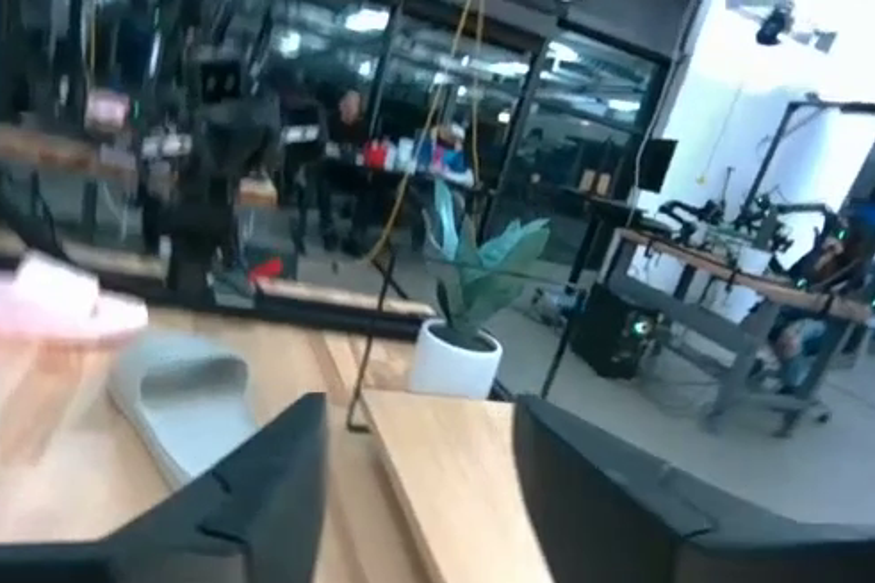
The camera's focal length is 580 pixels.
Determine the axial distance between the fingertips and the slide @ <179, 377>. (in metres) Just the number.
0.344
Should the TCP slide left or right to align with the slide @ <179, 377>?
left
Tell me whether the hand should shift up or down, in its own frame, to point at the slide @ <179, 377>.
down
